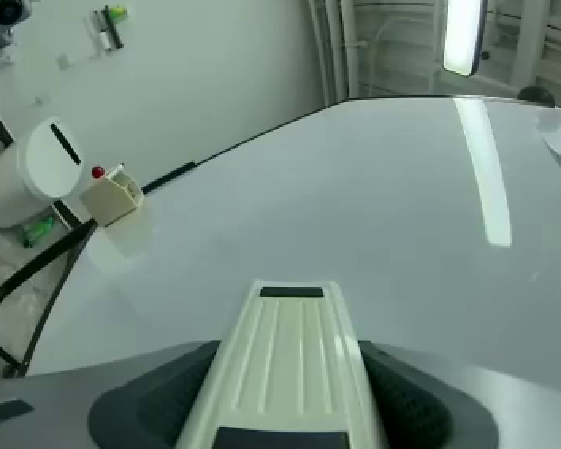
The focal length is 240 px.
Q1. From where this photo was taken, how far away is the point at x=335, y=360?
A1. 76mm.

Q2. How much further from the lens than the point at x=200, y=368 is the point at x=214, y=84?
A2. 1625mm.

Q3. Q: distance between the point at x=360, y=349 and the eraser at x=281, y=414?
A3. 38mm.

